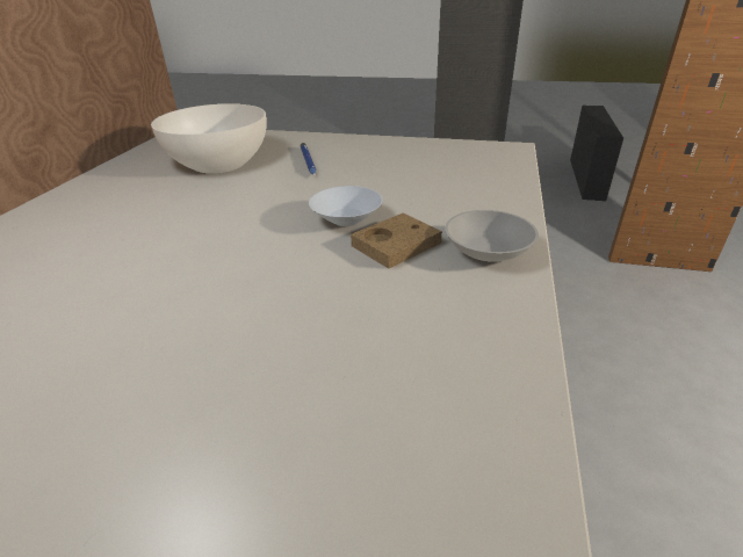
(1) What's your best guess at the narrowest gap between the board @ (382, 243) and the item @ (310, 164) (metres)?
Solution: 0.20
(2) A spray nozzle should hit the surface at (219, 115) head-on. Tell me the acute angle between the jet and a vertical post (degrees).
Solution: 79
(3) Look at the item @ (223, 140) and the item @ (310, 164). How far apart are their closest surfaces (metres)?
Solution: 0.07
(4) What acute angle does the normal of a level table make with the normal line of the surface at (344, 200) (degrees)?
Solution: 42
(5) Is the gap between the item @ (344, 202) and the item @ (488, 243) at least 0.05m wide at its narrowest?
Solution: yes
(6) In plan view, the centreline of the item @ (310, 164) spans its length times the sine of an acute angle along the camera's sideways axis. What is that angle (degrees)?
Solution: 13
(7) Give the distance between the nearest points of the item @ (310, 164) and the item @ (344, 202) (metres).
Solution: 0.11
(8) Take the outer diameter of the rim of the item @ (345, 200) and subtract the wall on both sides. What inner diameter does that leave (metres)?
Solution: 0.09
